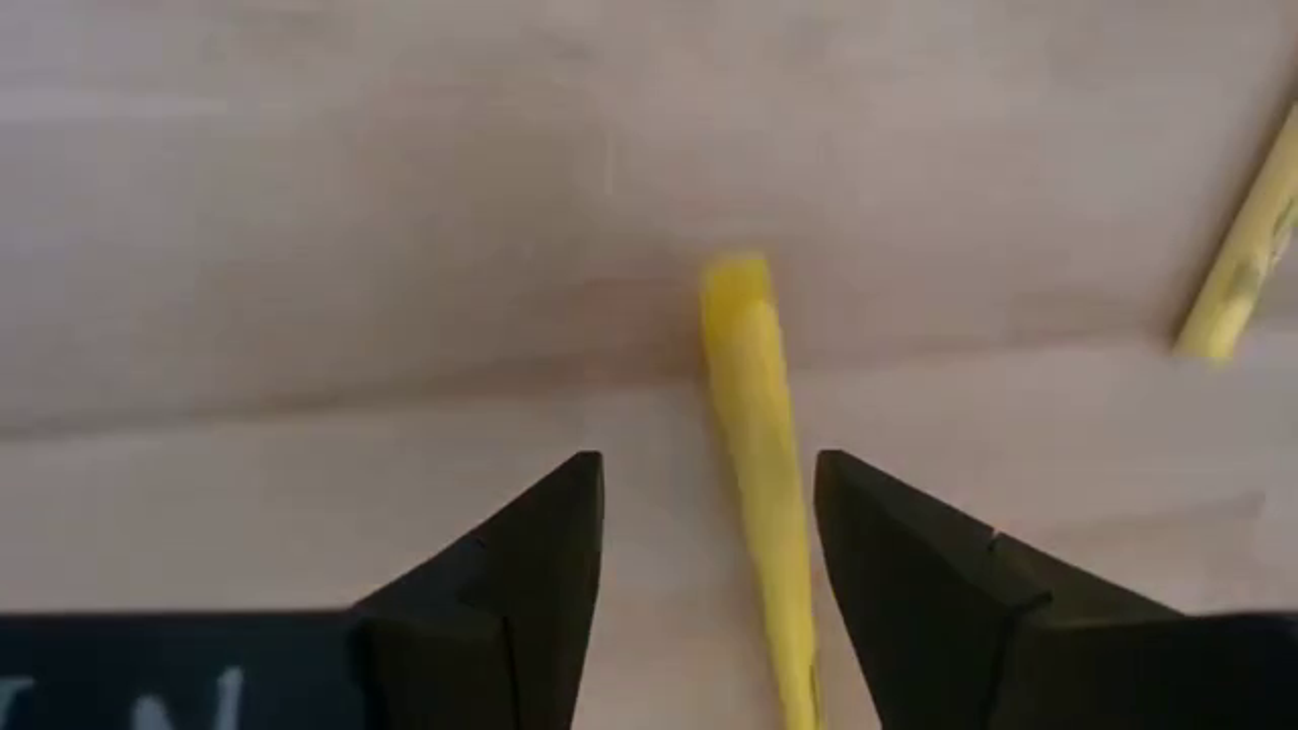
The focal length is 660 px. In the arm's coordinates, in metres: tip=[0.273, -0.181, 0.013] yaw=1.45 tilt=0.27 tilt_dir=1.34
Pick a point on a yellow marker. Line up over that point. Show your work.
Yellow marker: at (741, 323)
Going straight down, the gripper lands at: (674, 425)
Gap right in the picture ~ 0.010 m
Gap up in the picture ~ 0.023 m
Picture right, in the arm's axes = (cos(yaw), sin(yaw)) = (cos(1.45), sin(1.45)) = (0.121, 0.993)
Picture up, in the arm's axes = (-sin(yaw), cos(yaw)) = (-0.993, 0.121)
Move = gap right * picture right + gap up * picture up = 0.010 * (0.121, 0.993) + 0.023 * (-0.993, 0.121) = (-0.022, 0.013) m
Target = tip + move = (0.273, -0.181) + (-0.022, 0.013) = (0.251, -0.168) m
Length of the move = sqrt((-0.022)**2 + 0.013**2) = 0.026 m
Lined up already (within 0.02 m)? 0.026 >= 0.02, so no
